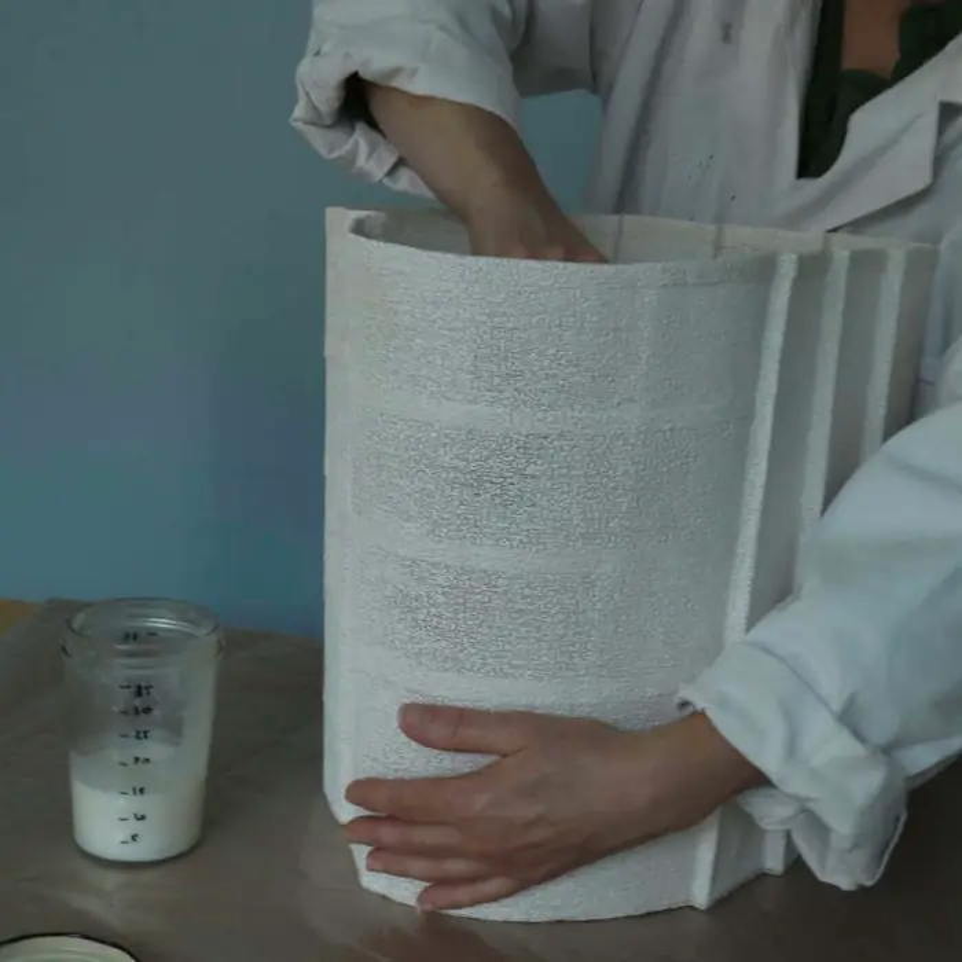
* **range to the glass measuring jar at <139, 726> (metres):** 1.051
* **nearer the camera, the point at <685, 41> or the point at <786, 478>:** point at <786, 478>
* **the glass measuring jar at <139, 726> to the lampshade form at <588, 485> straight line (metres):** 0.270
* **distance between the point at <685, 41> and the point at <492, 429> (metres):** 0.394
* **the lampshade form at <588, 485> distance to camera (metres):** 0.967
* **measured distance the point at <440, 730> to the point at <786, 478> (metres):** 0.213
